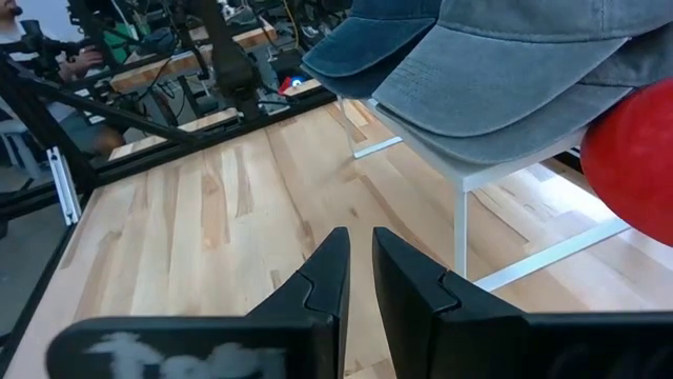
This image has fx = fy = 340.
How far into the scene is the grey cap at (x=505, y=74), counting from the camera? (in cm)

21.5 centimetres

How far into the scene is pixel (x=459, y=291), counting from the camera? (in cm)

6.7 centimetres

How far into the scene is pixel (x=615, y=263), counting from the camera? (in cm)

32.5 centimetres

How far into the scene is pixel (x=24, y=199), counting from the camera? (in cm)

71.7 centimetres

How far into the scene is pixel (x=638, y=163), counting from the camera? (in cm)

19.9 centimetres

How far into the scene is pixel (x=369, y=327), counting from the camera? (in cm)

33.6 centimetres

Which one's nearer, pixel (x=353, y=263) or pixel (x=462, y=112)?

pixel (x=462, y=112)

